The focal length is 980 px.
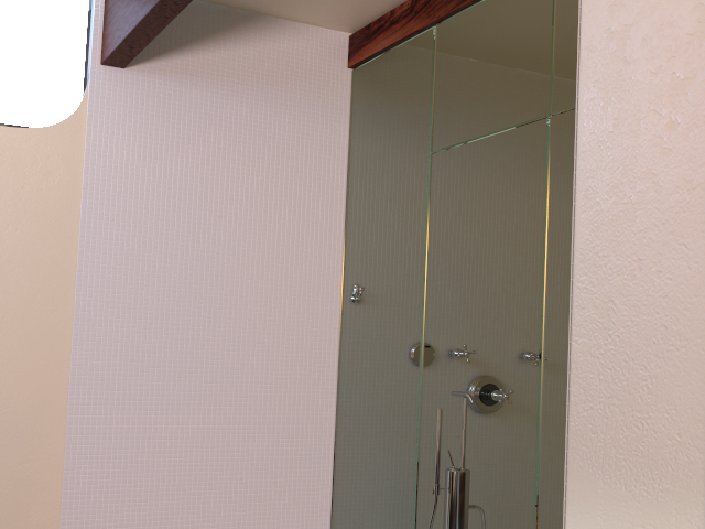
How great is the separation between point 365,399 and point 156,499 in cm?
87

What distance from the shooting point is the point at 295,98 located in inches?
159

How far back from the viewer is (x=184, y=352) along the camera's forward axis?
147 inches

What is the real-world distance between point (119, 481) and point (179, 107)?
1.43 meters

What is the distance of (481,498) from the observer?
9.94 ft

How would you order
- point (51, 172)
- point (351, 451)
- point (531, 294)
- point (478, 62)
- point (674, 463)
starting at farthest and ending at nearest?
point (351, 451)
point (51, 172)
point (478, 62)
point (531, 294)
point (674, 463)

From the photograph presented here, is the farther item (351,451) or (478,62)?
(351,451)

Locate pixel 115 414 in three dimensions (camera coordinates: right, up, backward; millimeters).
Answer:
(-873, -554, -3605)

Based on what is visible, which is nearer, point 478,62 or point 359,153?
point 478,62

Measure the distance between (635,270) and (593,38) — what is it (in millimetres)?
289

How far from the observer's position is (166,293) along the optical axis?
3722mm

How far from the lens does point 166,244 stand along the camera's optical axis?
3.74 meters

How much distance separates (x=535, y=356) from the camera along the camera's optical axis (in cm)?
284

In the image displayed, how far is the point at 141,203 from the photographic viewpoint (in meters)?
3.71

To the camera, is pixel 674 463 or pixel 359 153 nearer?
pixel 674 463

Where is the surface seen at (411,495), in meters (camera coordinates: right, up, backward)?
(0.21, -0.82, -3.41)

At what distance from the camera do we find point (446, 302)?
3308 millimetres

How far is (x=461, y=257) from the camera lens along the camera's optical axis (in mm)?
3255

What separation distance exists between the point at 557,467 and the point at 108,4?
2.32m

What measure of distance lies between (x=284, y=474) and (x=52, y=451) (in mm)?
907

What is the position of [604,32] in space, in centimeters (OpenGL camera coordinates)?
(29, 26, -111)

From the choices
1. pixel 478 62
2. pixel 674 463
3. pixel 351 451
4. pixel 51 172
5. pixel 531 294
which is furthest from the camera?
pixel 351 451

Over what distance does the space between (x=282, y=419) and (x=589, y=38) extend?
2.95 meters
